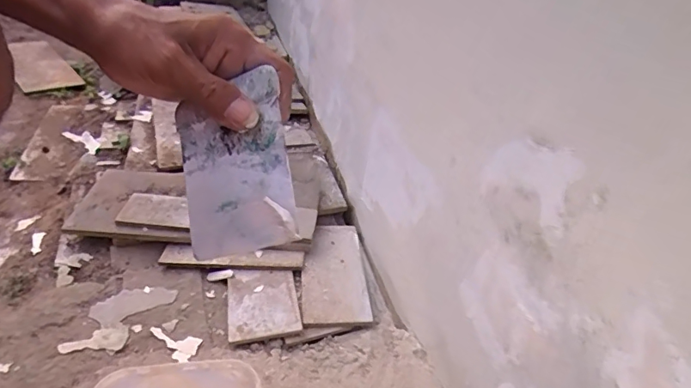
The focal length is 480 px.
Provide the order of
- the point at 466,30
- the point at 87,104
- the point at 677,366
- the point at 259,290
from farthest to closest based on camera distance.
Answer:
the point at 87,104 → the point at 259,290 → the point at 466,30 → the point at 677,366

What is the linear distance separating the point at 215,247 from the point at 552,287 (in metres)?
0.24

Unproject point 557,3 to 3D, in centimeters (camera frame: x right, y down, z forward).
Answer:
(15.9, -14.3, 36.0)

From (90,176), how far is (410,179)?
1.916 ft

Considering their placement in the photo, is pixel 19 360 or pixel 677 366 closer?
pixel 677 366

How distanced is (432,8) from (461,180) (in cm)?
22.6

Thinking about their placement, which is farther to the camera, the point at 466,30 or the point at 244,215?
the point at 466,30

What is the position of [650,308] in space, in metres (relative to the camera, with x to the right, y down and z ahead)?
(0.176, 0.066, 0.277)

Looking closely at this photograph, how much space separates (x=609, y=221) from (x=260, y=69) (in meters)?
0.24

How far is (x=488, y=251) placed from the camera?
1.396 feet

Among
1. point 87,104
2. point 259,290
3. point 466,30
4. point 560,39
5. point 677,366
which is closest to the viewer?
point 677,366

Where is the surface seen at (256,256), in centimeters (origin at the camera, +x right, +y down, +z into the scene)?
(-12.4, 8.7, 67.0)

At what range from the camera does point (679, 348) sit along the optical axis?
26.0 centimetres

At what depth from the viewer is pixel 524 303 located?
0.38 m

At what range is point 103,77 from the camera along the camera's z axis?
122.3cm

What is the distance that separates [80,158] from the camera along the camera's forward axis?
886 millimetres

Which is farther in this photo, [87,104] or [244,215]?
[87,104]

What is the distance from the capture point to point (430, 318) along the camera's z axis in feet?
1.78

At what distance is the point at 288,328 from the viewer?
22.50 inches

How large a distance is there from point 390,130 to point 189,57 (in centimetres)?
39.0

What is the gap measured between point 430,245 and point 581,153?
0.23m

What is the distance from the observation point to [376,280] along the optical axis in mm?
688

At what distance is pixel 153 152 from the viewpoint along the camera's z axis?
88.7 cm
